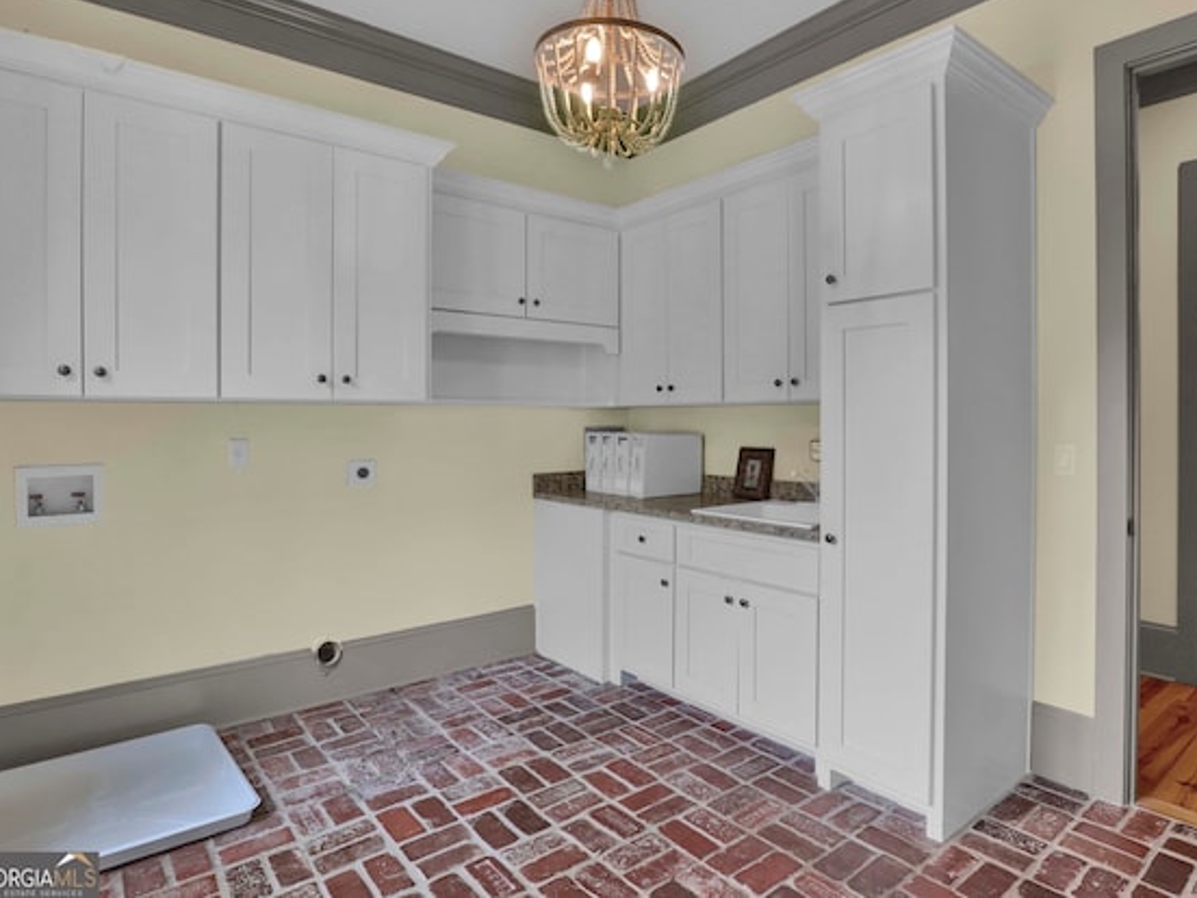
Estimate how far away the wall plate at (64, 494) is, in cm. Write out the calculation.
Opposite edges: (16, 494), (103, 494)
True size: about 32.0 cm
Size in the image = 103 - 16 = 87 px
Focal length: about 720 px
Depth = focal length * true size / size in the image = 720 * 32.0 / 87 = 264.8 cm
